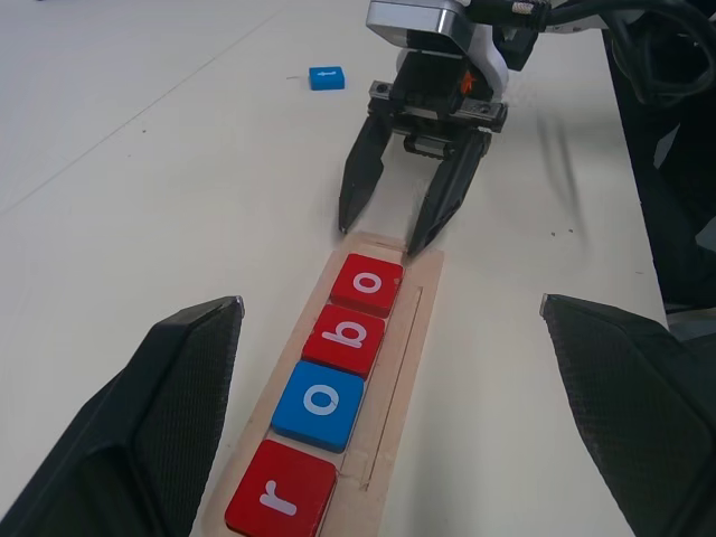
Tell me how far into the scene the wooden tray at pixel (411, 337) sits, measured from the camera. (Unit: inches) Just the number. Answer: 8
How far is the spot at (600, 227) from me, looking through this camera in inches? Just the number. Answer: 11
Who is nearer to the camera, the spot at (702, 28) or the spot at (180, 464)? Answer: spot at (180, 464)
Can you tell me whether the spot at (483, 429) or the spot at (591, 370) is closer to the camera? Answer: spot at (591, 370)
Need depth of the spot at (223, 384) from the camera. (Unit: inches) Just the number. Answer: 3
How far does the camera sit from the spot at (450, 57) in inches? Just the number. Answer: 8
